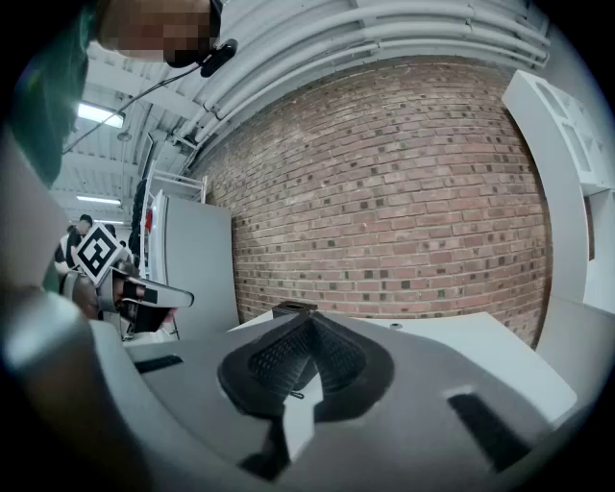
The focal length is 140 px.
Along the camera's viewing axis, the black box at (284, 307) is 27.1in out.
